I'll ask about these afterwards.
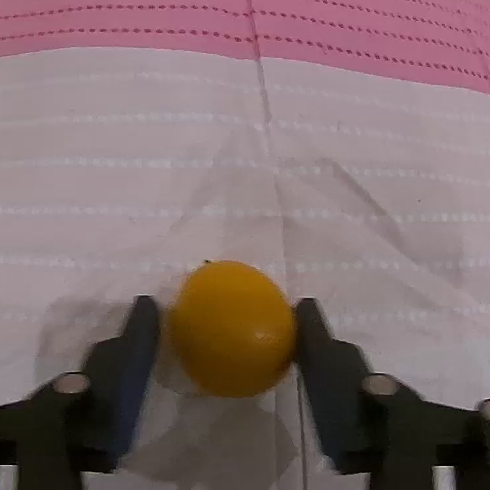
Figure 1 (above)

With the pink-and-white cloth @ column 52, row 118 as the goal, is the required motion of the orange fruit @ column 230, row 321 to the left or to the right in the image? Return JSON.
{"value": "left"}
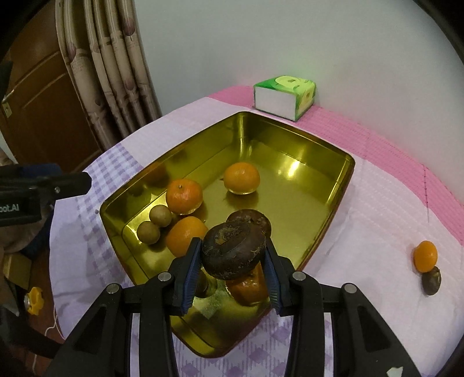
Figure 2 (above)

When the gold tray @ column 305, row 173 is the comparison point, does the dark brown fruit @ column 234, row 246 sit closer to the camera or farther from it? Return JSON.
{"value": "closer"}
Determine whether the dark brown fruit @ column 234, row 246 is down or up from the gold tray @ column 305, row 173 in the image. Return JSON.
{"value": "down"}
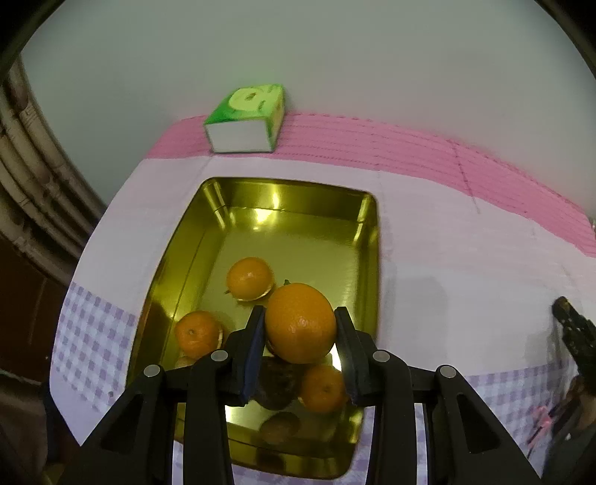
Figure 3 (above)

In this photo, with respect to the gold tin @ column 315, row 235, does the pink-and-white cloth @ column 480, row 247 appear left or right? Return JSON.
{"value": "right"}
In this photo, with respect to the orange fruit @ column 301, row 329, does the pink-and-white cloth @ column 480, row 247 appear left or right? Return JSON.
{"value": "right"}
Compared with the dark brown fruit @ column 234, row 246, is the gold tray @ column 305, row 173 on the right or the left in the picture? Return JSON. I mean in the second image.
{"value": "right"}
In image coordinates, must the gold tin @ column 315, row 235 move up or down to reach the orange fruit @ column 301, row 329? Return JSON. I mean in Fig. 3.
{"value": "down"}
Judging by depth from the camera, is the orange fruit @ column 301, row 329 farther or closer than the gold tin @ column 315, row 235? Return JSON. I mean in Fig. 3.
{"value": "closer"}
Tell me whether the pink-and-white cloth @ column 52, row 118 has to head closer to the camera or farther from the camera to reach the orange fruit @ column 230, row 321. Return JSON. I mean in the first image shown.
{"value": "closer"}
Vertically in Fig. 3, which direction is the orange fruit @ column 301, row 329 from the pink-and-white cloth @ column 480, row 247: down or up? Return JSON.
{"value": "down"}
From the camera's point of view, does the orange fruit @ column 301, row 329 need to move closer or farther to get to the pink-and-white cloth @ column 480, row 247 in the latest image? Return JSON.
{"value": "farther"}
